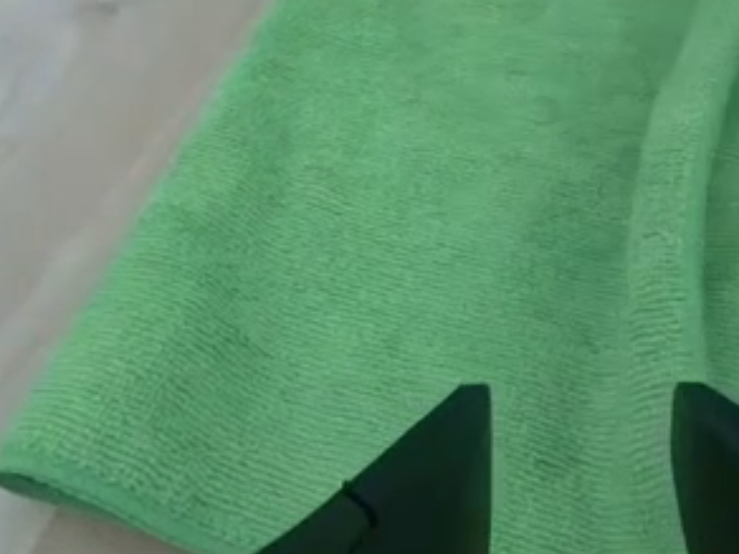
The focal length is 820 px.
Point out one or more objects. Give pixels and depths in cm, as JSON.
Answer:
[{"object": "raised ridge", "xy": [692, 150], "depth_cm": 23.4}]

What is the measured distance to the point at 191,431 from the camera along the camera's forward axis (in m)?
0.213

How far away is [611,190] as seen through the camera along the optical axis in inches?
9.65

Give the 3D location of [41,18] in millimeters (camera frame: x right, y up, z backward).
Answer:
(-117, 94, -323)

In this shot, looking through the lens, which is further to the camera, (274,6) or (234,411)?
(274,6)

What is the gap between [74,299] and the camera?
0.250 meters

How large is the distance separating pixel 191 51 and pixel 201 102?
0.088ft

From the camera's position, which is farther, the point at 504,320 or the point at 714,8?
the point at 714,8

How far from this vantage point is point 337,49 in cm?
29.2

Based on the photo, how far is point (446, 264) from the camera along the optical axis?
0.784ft

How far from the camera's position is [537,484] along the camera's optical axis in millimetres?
197

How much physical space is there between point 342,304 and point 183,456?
0.058 meters

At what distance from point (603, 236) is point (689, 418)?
15.1cm

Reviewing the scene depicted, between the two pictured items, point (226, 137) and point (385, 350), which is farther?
point (226, 137)

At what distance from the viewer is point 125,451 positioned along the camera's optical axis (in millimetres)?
207

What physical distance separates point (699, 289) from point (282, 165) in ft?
0.432

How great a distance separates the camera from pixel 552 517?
19.1 cm

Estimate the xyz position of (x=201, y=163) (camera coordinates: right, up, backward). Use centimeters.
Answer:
(-4.9, 3.4, -25.7)
